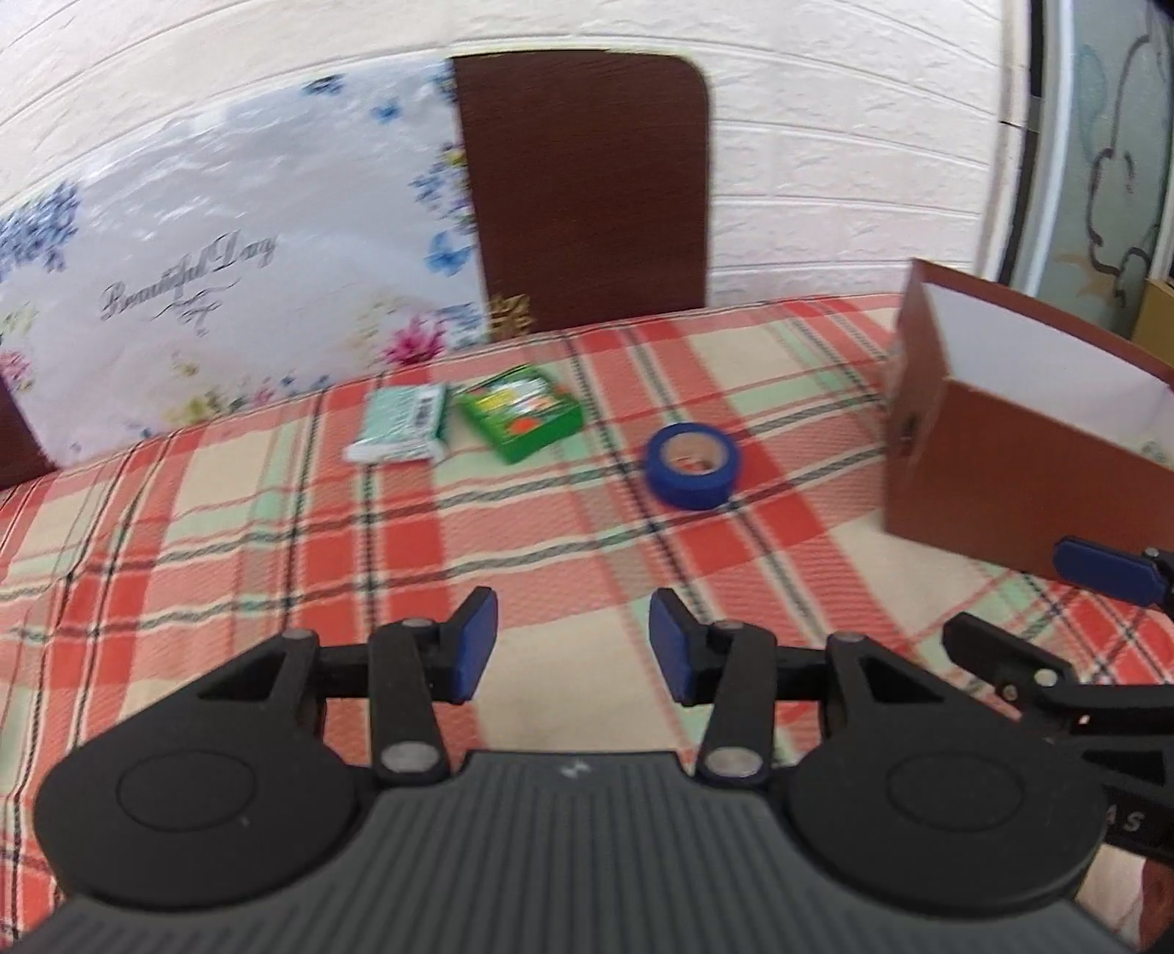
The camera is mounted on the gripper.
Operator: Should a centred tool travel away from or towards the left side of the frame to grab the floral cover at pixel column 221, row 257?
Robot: towards
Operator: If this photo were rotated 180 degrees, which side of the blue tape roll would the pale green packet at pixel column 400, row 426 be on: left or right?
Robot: right
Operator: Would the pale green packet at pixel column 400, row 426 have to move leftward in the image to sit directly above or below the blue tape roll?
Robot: no
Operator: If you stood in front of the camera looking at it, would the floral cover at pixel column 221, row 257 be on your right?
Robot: yes
